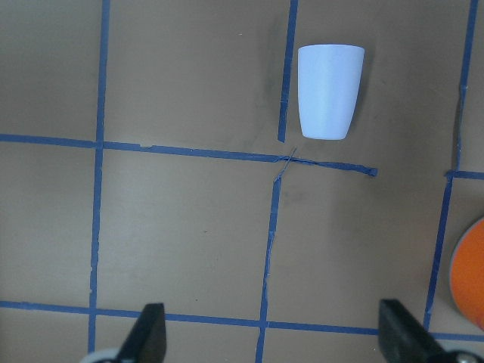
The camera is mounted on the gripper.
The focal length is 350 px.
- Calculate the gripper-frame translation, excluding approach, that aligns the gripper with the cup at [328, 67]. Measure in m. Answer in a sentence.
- For the TCP to aim directly at the cup at [328, 67], the required in-plane correction is 0.082 metres right and 0.163 metres up.
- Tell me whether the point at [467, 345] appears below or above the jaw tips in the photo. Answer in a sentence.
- The point at [467, 345] appears below the jaw tips in the photo.
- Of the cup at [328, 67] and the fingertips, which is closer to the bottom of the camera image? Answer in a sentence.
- The fingertips are closer to the bottom edge than the cup at [328, 67].
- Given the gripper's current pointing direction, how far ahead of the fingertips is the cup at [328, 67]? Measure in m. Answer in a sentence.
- Moving straight along its axis, the tool tip reaches the level of the cup at [328, 67] after 0.257 metres.
